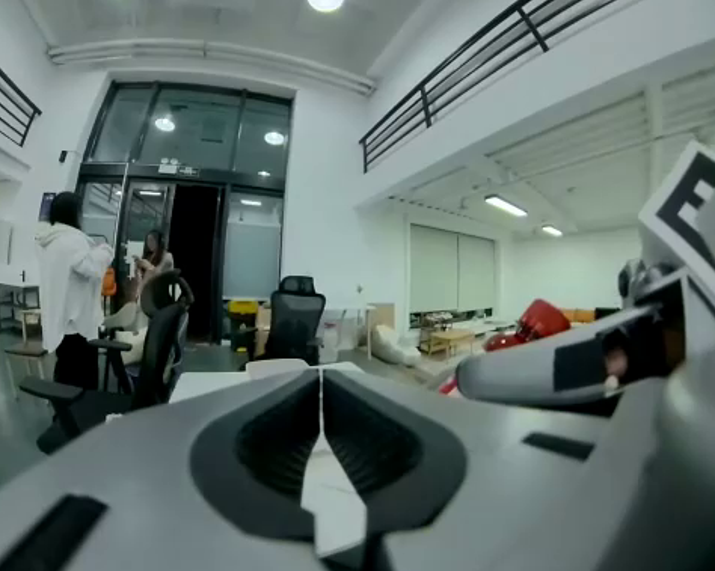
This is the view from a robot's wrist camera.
Prompt: quick q: the spot at pixel (533,256) farther from cam than the spot at pixel (522,158)?
Response: yes

Prompt: Report the depth value at the spot at pixel (239,214). Answer in feet.
Response: 10.2

Prompt: What's the distance from my viewpoint to the spot at pixel (519,255)? Answer in feet.
Response: 19.9

Prompt: Guess how far the spot at pixel (208,67) is from the lens. Answer in feet.
Response: 7.4

Prompt: Give an estimate of the distance between the spot at pixel (353,261) and the spot at pixel (480,143). Answer in feet.
Response: 8.1

Prompt: I'd like to know the distance between the spot at pixel (519,255) and the spot at pixel (522,158). Answer in feet.
Response: 15.3

